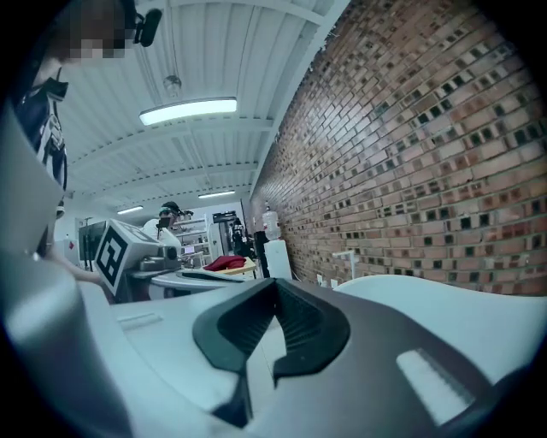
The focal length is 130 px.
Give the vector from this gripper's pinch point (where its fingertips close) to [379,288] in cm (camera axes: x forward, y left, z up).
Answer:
(41.1, -54.9, -32.4)

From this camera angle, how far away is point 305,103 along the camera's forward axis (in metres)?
1.023

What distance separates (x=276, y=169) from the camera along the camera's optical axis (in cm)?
203.5

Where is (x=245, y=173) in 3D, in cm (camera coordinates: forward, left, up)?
(376.8, 92.4, 131.8)

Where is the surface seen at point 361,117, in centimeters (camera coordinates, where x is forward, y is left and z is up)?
(59.6, -52.3, 61.0)

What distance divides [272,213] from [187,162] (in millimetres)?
2427

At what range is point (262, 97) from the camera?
1479 millimetres

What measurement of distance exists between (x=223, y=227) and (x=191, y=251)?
1.415 meters

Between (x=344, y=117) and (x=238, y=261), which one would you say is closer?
(x=344, y=117)

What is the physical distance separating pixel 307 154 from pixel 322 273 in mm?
1242

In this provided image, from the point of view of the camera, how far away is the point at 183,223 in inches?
151.87

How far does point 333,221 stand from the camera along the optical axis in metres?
1.031

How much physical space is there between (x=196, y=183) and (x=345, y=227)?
4.226 metres

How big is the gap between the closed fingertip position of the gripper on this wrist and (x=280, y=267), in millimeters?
1849

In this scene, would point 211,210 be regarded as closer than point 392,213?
No

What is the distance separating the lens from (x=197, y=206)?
13.236ft

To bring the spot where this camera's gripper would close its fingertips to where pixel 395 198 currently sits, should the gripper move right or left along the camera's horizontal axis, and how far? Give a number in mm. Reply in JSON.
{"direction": "right", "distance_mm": 634}

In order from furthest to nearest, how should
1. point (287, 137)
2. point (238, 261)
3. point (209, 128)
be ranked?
point (209, 128)
point (287, 137)
point (238, 261)

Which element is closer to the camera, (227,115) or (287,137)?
(287,137)

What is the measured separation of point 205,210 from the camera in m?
4.198

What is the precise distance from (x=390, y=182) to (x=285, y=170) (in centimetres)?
133.4

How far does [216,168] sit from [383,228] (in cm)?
352.4

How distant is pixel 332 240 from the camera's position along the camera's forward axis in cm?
107.4

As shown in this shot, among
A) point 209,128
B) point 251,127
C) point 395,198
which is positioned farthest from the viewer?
point 251,127

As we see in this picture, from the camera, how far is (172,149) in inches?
77.67

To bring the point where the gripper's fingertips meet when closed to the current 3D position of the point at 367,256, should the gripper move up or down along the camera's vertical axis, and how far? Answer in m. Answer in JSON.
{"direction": "down", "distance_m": 0.215}

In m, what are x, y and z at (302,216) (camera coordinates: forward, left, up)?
(1.496, -0.314, 0.008)
